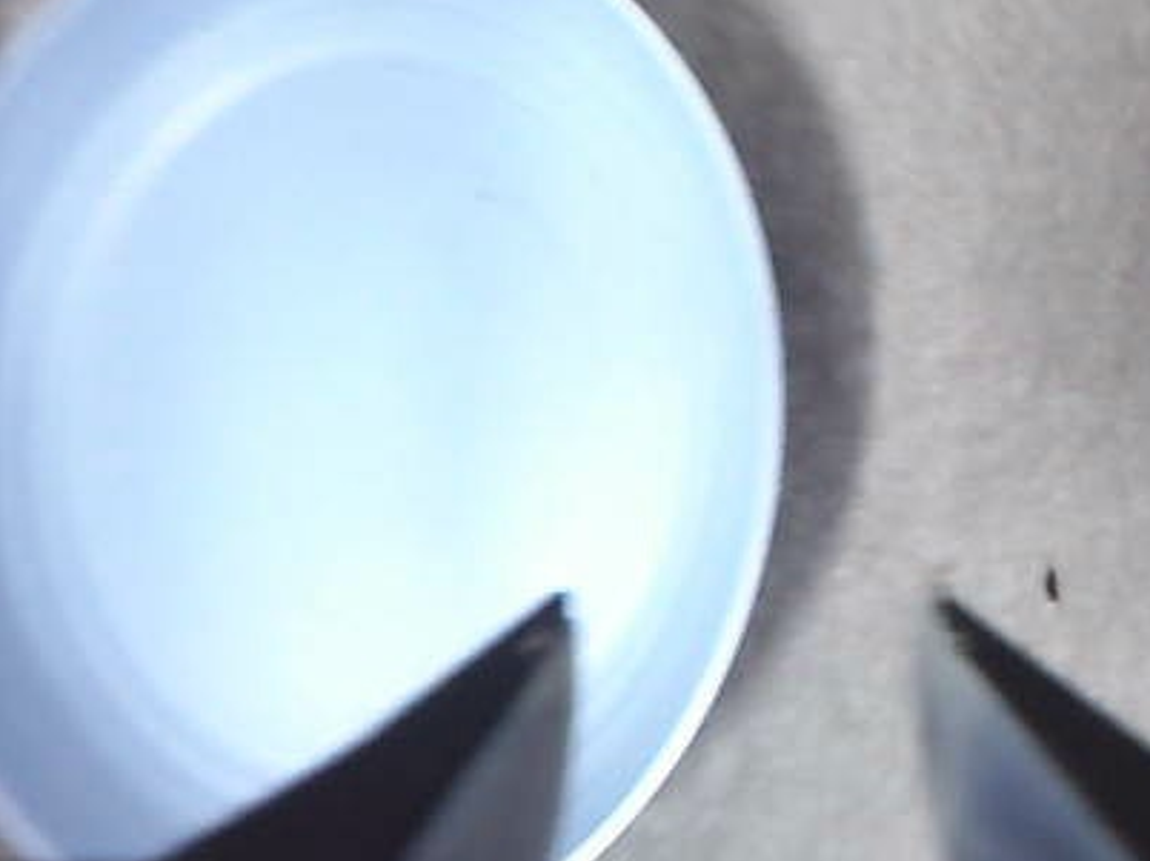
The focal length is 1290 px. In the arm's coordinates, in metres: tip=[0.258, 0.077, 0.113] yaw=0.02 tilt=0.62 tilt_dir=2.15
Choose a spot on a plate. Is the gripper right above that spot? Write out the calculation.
Plate: pixel (330, 321)
Going straight down, the gripper lands at: (958, 635)
Gap right in the image ~ -0.129 m
Gap up in the image ~ 0.059 m
Image right, in the arm's axes = (cos(yaw), sin(yaw)) = (cos(0.02), sin(0.02)) = (1.000, 0.020)
Image up, in the arm's axes = (-sin(yaw), cos(yaw)) = (-0.020, 1.000)
Move = gap right * image right + gap up * image up = -0.129 * (1.000, 0.020) + 0.059 * (-0.020, 1.000) = (-0.130, 0.056) m
New position = tip + move = (0.258, 0.077) + (-0.130, 0.056) = (0.128, 0.133) m
Distance to move = sqrt((-0.130)**2 + 0.056**2) = 0.142 m
Lined up (within 0.02 m)? 0.142 >= 0.02, so no
